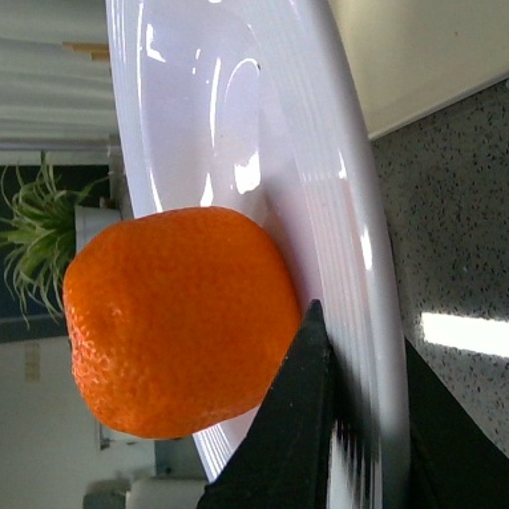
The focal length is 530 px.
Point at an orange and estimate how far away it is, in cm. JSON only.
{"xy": [184, 310], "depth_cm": 13.3}
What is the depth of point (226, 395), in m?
0.136
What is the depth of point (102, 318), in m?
0.128
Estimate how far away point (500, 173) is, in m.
0.228
